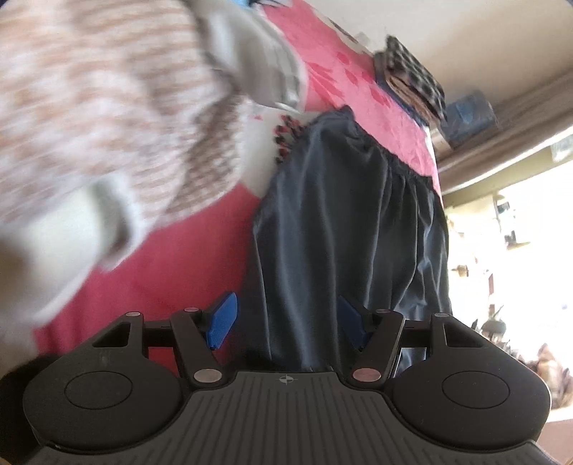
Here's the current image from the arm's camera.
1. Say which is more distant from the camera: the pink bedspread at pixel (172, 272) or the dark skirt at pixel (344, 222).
It would be the dark skirt.
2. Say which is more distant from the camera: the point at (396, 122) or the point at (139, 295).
It would be the point at (396, 122).
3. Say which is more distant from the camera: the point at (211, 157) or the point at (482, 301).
It would be the point at (482, 301).
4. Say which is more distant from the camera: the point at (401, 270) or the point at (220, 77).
It would be the point at (401, 270).
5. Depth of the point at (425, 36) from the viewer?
Around 1009mm.
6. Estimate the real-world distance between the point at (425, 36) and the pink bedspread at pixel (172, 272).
They're about 1625mm apart.
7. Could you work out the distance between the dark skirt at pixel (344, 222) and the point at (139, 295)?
It comes to 254mm.
